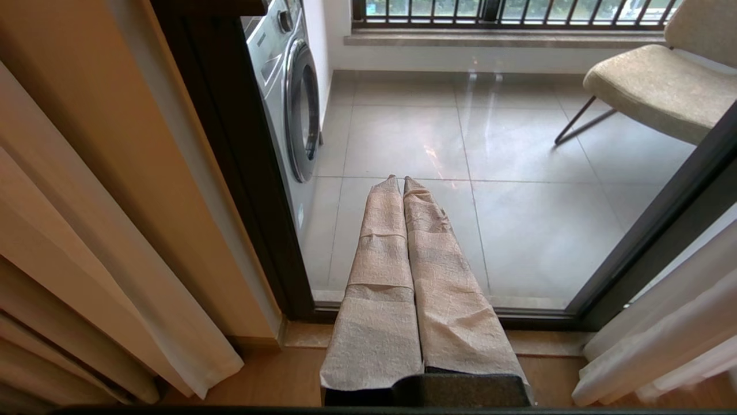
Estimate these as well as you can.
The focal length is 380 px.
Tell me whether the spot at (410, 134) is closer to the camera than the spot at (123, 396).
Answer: No.
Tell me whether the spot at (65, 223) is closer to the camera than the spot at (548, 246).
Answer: Yes.
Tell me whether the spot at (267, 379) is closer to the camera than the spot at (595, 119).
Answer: Yes.
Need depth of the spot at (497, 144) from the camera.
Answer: Approx. 184 centimeters.
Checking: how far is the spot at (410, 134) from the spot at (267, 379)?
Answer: Approx. 128 centimeters.
